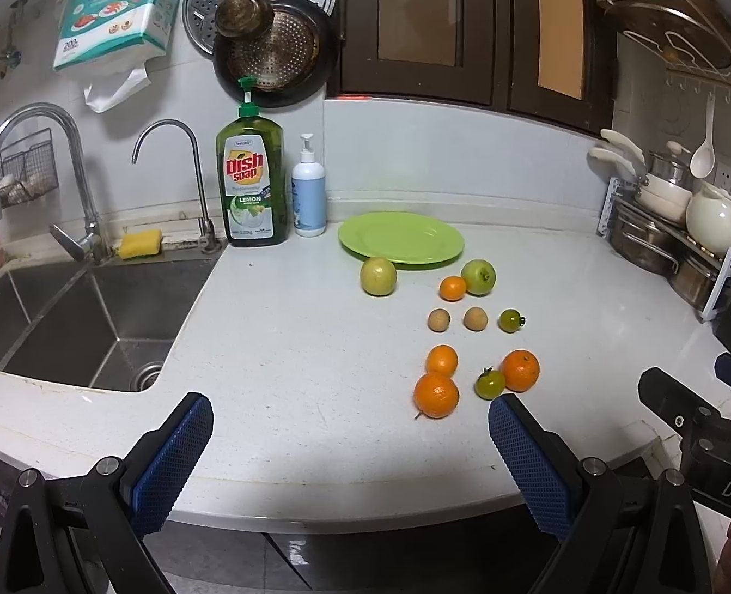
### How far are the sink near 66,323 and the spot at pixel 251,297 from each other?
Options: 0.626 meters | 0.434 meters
0.434 meters

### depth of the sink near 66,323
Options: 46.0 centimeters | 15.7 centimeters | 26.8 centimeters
46.0 centimeters

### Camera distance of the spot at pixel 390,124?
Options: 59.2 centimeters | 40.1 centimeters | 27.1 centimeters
59.2 centimeters

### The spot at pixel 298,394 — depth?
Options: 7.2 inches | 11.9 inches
11.9 inches

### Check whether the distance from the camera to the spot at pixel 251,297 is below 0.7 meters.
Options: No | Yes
Yes

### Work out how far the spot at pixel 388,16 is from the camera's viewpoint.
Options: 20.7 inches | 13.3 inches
20.7 inches

